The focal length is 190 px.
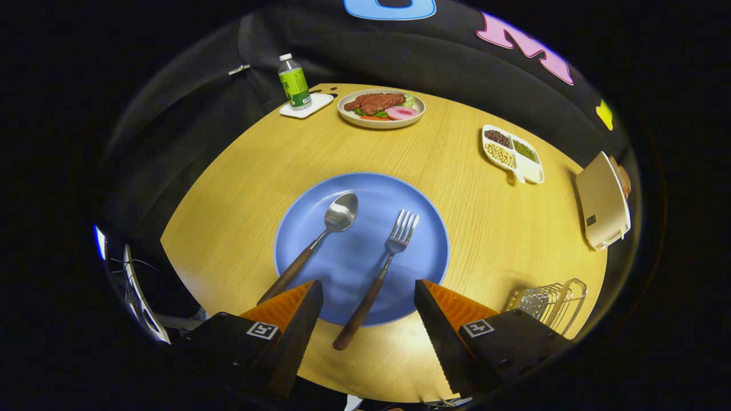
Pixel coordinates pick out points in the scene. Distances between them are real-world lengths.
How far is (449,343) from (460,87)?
67.6 cm

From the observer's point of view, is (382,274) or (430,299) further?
(382,274)

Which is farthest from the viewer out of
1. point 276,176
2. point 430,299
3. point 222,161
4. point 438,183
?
point 222,161

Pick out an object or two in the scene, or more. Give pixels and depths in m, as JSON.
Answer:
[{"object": "blue plate", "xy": [422, 251], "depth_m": 0.217}]

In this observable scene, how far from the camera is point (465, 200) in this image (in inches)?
10.14

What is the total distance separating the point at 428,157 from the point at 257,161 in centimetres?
34.4

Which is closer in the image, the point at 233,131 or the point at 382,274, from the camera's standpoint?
the point at 382,274

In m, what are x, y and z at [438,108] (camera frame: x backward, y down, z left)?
(-0.412, -0.330, -0.188)

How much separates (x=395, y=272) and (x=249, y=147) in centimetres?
44.8

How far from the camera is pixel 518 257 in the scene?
7.97 inches

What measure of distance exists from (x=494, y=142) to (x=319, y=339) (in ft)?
1.633

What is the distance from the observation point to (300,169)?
309 millimetres

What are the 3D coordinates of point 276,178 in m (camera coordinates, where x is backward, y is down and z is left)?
(-0.301, -0.070, 0.169)

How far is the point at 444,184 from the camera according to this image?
27.6 cm

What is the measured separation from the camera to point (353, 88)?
0.506m

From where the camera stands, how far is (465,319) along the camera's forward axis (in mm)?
77

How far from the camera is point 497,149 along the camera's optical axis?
11.57 inches

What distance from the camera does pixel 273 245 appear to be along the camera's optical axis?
0.238 meters
